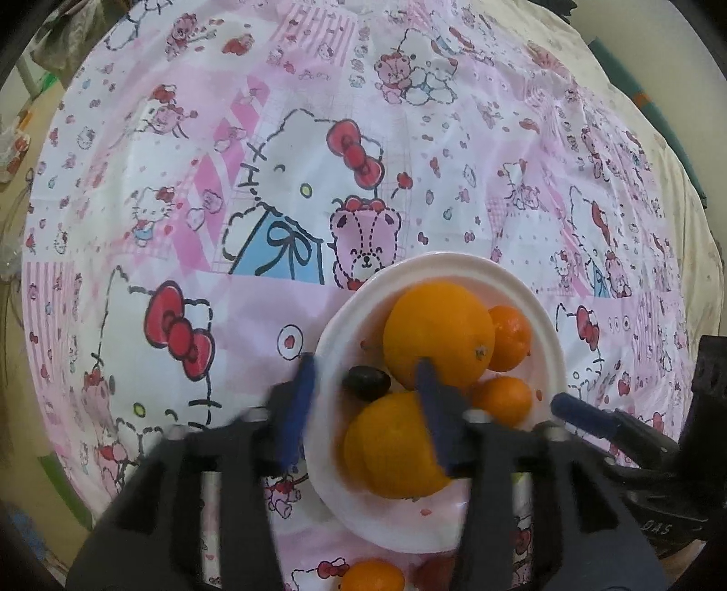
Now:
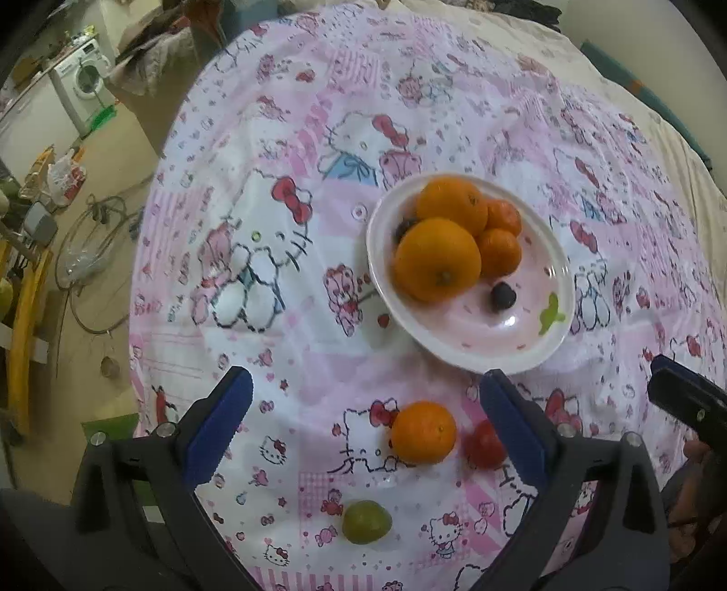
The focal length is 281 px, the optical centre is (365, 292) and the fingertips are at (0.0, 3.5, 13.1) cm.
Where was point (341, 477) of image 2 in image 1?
out of view
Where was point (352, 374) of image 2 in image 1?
[294, 546]
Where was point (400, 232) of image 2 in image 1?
[359, 390]
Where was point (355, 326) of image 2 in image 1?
[293, 505]
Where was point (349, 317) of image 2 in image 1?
[285, 497]
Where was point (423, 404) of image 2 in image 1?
[374, 562]
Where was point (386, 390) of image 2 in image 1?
[333, 554]
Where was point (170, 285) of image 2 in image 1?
[70, 417]
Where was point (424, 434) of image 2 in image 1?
out of view
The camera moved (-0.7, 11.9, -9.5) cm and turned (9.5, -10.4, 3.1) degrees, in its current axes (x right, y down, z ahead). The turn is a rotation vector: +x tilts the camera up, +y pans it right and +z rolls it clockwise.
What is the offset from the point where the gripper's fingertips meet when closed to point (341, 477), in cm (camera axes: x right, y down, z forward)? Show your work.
Match in image 1: out of view, so can't triangulate
Depth by eye ~ 15.2 cm
Right of the camera ~ -1.5 cm
Down from the camera ~ 12.0 cm
Offset = (right, down, depth) - fingertips = (-1.5, 12.0, 15.2) - (0.0, 3.5, 13.1) = (-1.5, 8.5, 2.1) cm
Between the fingers? no
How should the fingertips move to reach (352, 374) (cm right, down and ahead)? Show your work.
Match in image 1: (294, 546)
Lens distortion: too large to triangulate
Depth by eye ~ 18.6 cm
Right of the camera ~ -0.9 cm
Down from the camera ~ 5.6 cm
Offset = (right, down, depth) - fingertips = (-0.9, 5.6, 18.6) - (0.0, 3.5, 13.1) = (-0.9, 2.1, 5.5) cm
Between the fingers? no
